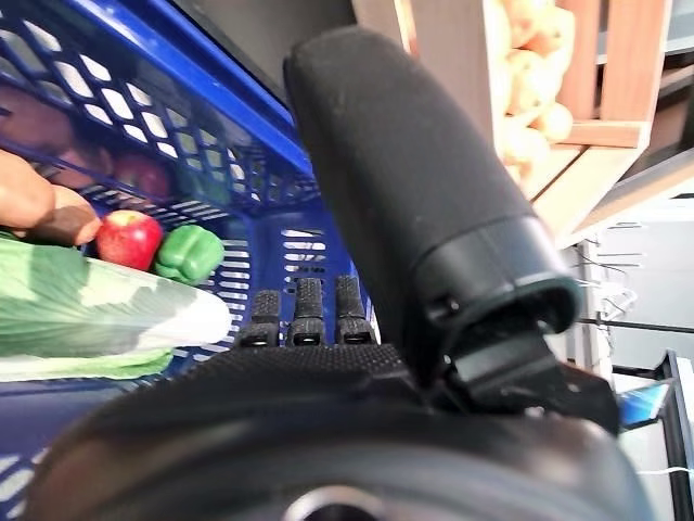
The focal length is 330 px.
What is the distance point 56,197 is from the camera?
333 mm

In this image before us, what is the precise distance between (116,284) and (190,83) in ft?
0.801

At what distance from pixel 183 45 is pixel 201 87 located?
0.025m

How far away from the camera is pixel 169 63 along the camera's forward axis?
0.647 ft

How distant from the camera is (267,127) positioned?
0.269 meters

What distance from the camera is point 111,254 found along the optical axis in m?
0.384

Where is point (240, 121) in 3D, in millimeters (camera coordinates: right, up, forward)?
(-76, 98, 247)

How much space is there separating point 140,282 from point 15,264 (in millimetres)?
112

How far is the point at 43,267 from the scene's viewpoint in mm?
295

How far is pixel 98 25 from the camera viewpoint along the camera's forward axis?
16.9 centimetres

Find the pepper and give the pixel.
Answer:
(191, 252)

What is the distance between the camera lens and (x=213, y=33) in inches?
7.81

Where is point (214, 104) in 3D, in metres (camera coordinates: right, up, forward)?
(-0.088, 0.102, 0.228)

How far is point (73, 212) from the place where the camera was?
1.147 feet
